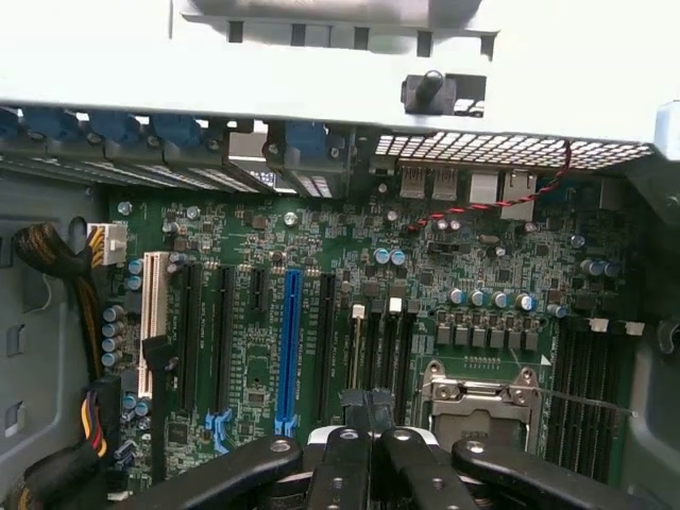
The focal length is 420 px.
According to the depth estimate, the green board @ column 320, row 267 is 25 cm from the camera.
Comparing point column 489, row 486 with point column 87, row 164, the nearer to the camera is point column 489, row 486.
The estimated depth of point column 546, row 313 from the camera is 25 cm.
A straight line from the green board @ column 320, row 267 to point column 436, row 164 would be 9 cm long.
